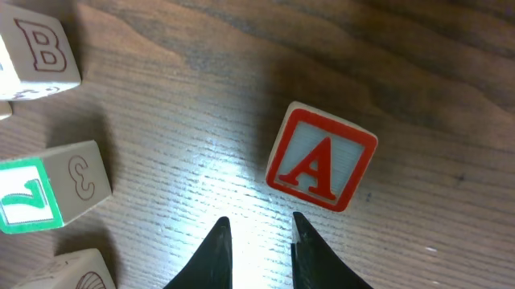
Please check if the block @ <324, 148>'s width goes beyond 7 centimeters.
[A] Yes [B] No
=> B
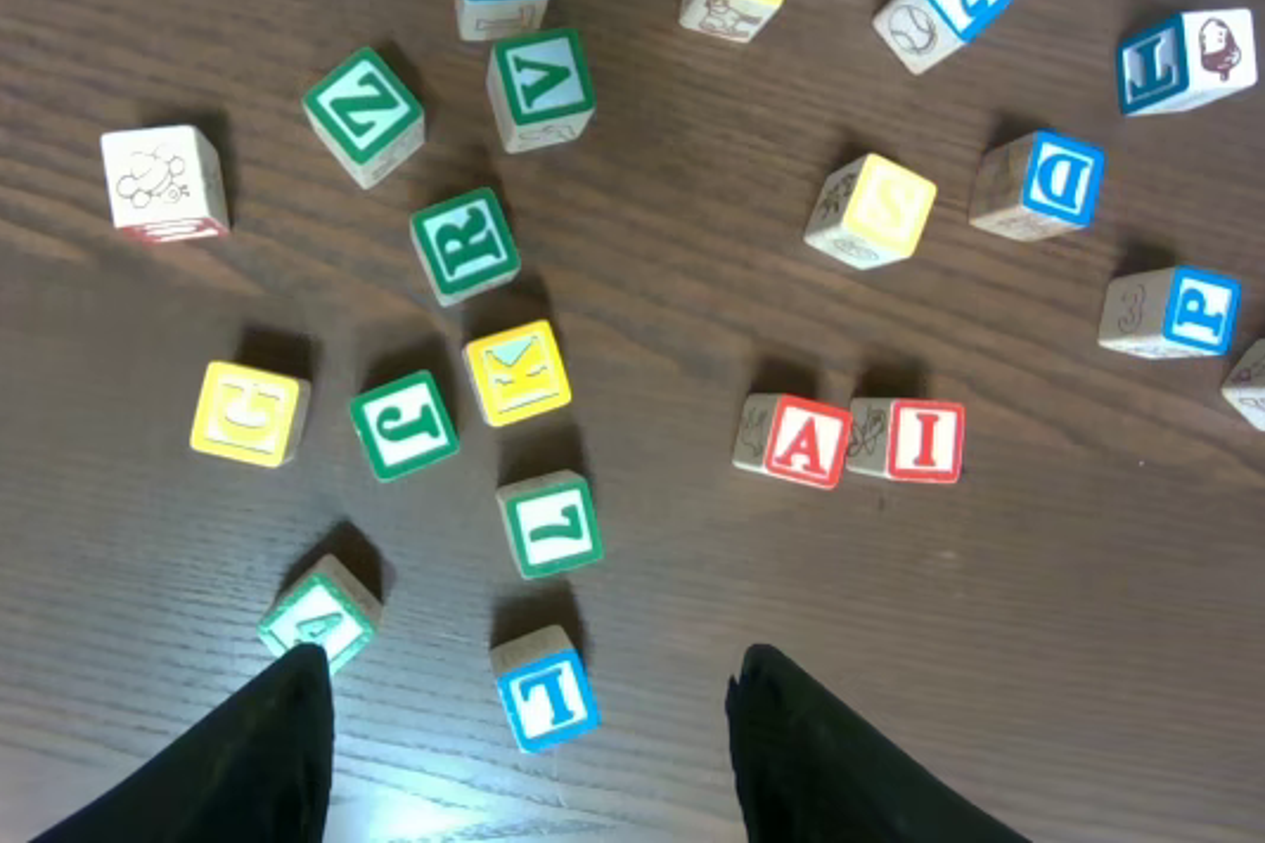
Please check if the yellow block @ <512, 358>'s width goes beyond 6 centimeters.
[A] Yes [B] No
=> B
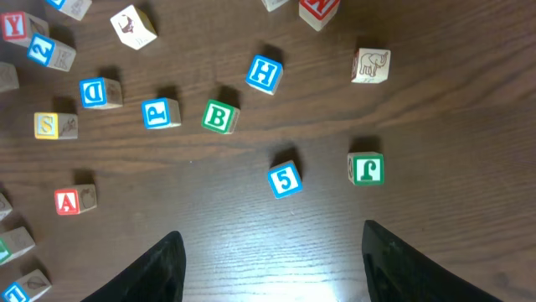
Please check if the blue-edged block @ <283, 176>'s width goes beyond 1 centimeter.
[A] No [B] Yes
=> B
